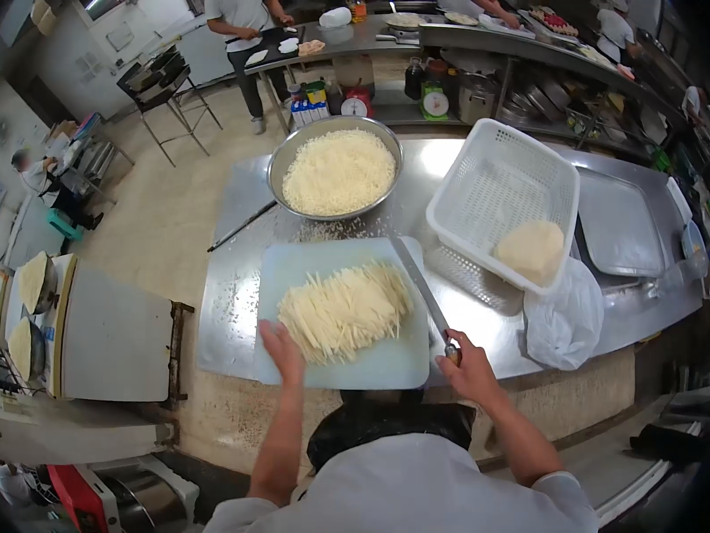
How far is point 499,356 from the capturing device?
0.53 m

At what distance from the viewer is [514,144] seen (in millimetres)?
649

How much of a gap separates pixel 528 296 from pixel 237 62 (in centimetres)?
217.1

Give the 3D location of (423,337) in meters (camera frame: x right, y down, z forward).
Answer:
(0.146, 0.149, 0.550)

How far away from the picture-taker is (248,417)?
132.1cm

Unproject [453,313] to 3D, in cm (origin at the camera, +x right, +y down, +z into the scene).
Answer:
(22.4, 10.7, 58.3)

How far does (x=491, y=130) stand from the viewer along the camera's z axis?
2.101 feet

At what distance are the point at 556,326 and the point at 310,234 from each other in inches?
26.28

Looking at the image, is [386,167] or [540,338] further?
[386,167]

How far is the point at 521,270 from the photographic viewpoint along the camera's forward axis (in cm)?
47.2

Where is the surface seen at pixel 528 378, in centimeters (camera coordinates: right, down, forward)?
(98.9, 63.0, 121.6)

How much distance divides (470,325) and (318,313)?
338 millimetres

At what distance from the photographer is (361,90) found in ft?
5.26

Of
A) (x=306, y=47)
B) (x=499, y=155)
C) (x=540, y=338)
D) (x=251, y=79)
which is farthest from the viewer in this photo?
(x=251, y=79)

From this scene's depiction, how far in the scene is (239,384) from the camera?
1.41 metres

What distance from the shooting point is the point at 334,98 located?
5.437ft

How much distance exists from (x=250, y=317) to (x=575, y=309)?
80.7 cm

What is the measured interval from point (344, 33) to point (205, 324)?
1.93 meters

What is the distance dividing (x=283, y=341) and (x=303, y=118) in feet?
5.54

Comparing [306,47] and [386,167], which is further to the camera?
[306,47]

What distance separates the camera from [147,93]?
1.31 meters

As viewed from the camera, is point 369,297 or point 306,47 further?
point 306,47

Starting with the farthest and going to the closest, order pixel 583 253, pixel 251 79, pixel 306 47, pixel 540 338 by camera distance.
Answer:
pixel 251 79
pixel 306 47
pixel 583 253
pixel 540 338
